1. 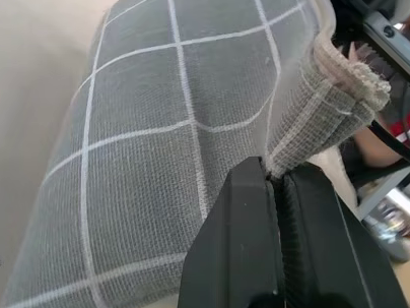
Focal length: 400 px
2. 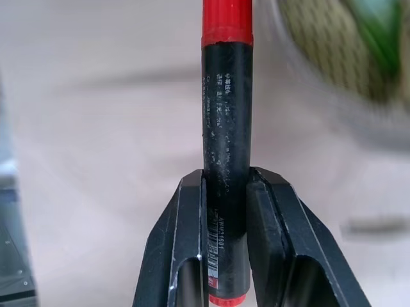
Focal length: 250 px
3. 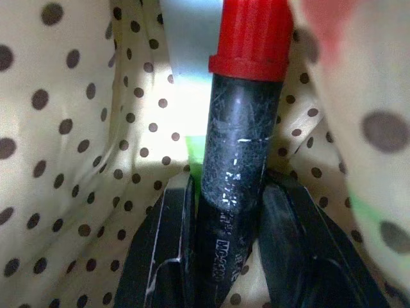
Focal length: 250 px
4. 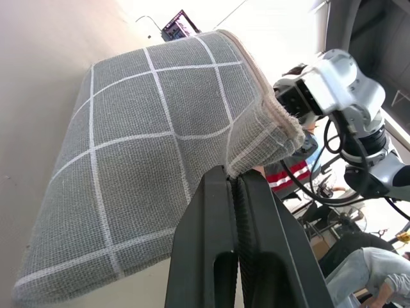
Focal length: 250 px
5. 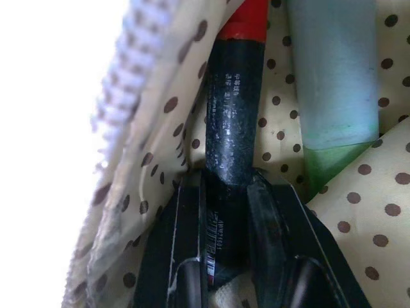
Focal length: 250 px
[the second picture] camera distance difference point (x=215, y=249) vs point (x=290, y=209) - 2 cm
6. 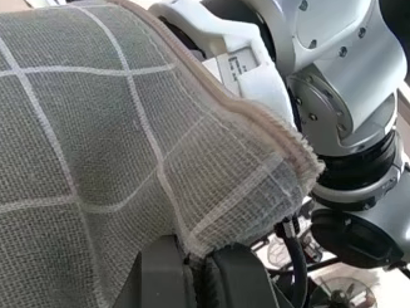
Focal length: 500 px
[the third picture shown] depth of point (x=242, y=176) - 8 cm
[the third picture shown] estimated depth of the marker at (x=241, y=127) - 7 cm
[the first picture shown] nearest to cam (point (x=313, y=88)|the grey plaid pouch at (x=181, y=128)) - point (x=313, y=88)
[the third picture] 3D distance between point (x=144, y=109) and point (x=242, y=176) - 5 cm
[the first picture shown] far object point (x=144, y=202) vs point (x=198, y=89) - point (x=198, y=89)
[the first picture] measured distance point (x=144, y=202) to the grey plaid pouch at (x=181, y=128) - 3 cm
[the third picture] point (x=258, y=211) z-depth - 8 cm
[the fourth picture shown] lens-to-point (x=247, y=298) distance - 6 cm
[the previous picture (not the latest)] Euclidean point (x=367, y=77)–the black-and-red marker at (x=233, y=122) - 5 cm
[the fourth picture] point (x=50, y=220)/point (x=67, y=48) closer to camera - point (x=50, y=220)
